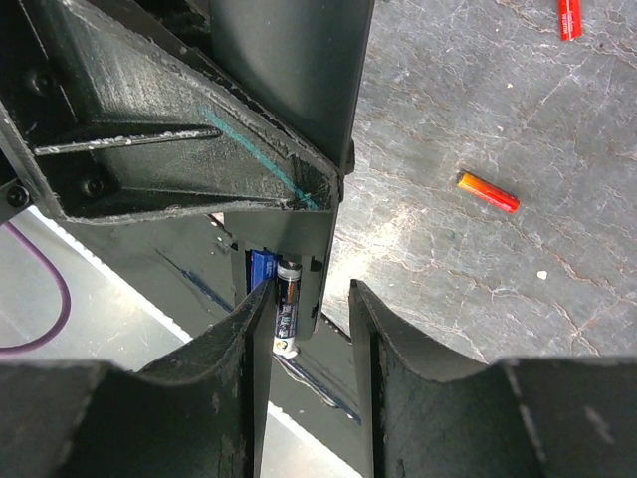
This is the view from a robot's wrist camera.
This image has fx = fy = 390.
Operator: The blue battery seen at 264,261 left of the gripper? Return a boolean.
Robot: True
